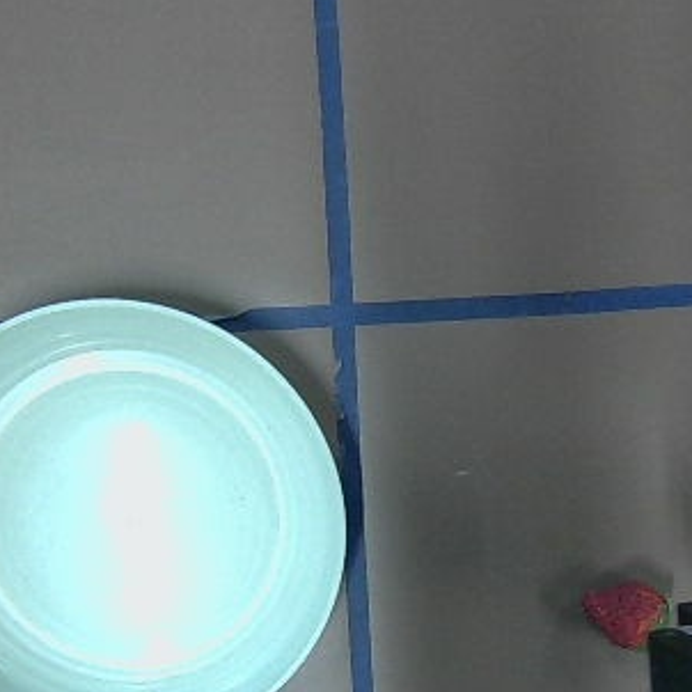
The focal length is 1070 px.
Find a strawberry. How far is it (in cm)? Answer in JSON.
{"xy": [633, 608], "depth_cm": 47.5}
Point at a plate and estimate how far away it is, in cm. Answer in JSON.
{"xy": [118, 509], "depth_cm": 47.8}
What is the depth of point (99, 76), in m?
0.45
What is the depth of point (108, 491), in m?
0.48
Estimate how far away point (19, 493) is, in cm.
47.4
